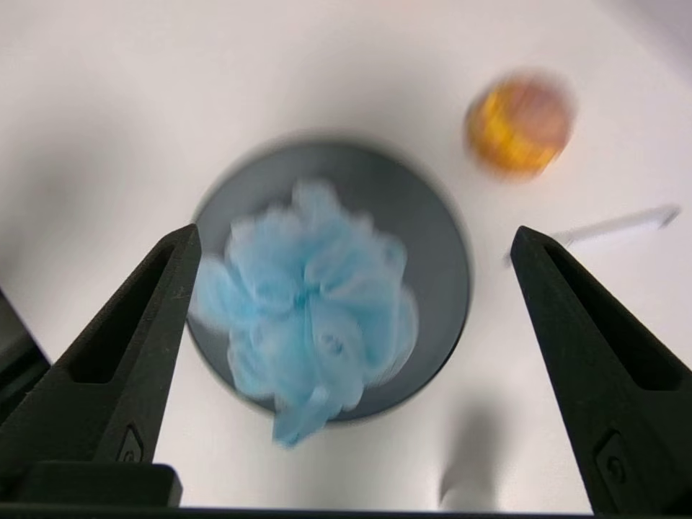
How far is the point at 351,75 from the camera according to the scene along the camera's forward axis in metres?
0.485

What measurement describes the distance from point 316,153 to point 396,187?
0.082 metres

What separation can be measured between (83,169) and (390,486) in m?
0.382

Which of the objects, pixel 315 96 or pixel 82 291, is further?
pixel 315 96

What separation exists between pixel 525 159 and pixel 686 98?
0.219m

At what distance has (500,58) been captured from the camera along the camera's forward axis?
0.512 m

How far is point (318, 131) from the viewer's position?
0.459 m

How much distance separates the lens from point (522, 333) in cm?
41.8

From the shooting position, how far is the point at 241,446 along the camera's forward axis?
362mm

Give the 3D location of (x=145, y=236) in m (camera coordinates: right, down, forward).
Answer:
(-0.177, -0.021, 0.404)

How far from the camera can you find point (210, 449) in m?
0.358

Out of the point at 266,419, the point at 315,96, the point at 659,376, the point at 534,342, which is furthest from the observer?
the point at 315,96

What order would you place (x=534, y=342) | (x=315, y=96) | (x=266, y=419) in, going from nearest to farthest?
(x=266, y=419) < (x=534, y=342) < (x=315, y=96)

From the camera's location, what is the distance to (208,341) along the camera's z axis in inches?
14.87

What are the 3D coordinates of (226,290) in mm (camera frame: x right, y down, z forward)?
(-93, 24, 359)

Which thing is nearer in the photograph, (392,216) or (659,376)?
(659,376)

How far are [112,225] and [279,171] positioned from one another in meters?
0.157

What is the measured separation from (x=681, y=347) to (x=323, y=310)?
322 mm

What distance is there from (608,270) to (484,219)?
12.1cm

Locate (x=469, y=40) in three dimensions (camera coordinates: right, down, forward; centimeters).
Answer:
(13.1, -23.4, 51.5)

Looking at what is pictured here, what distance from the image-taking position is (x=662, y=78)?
51.8cm

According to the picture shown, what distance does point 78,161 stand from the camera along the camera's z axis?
16.45 inches

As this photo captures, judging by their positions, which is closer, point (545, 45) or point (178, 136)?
point (178, 136)
